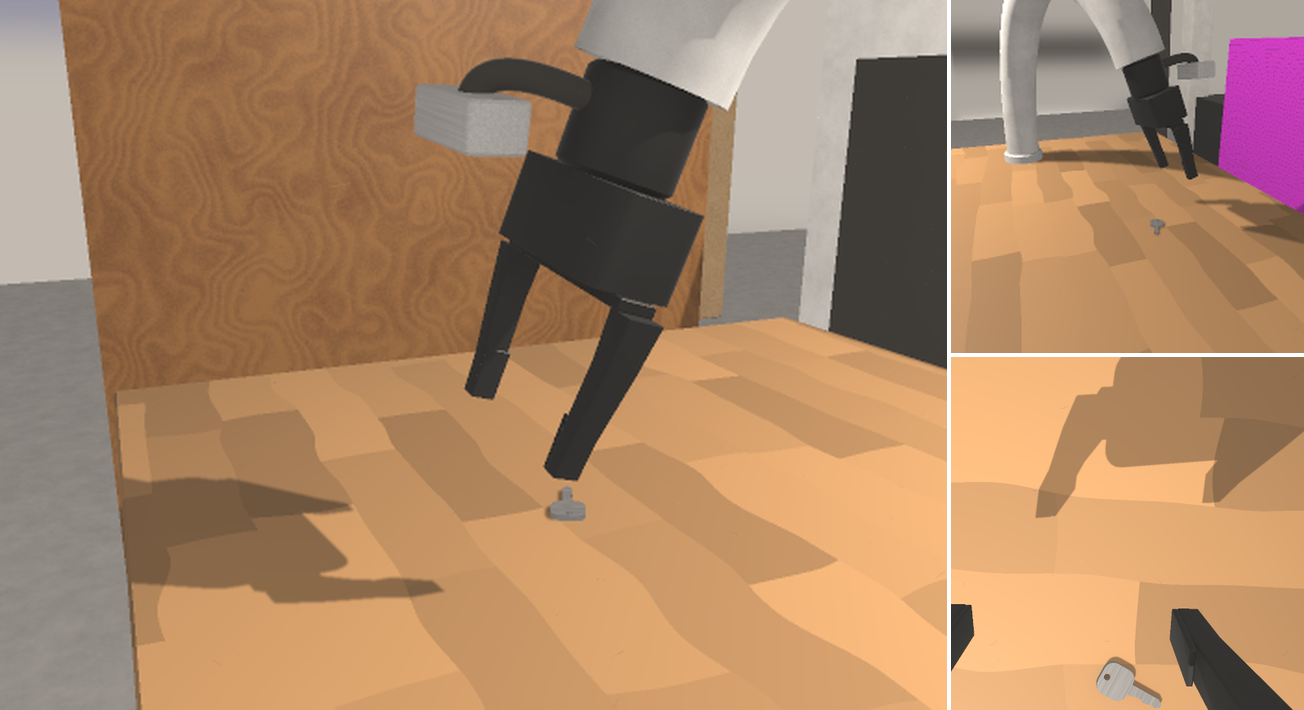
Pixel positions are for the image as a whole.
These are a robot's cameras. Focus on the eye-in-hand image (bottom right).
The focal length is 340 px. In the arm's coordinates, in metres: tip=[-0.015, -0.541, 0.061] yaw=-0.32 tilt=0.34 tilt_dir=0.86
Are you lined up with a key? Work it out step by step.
Key: at (1122, 685)
Where the gripper would land: (1064, 597)
Offset right in the picture ≈ 0.037 m
Offset up in the picture ≈ -0.053 m
Picture right, in the arm's axes = (cos(yaw), sin(yaw)) = (cos(-0.32), sin(-0.32)) = (0.949, -0.315)
Picture up, in the arm's axes = (-sin(yaw), cos(yaw)) = (0.315, 0.949)
Move = offset right × picture right + offset up × picture up = 0.037 × (0.949, -0.315) + (-0.053) × (0.315, 0.949) = (0.018, -0.062) m
New position = tip + move = (-0.015, -0.541) + (0.018, -0.062) = (0.003, -0.603) m
Distance to move = √(0.018² + (-0.062)²) = 0.065 m
Lined up (within 0.02 m)? 0.065 ≥ 0.02, so no
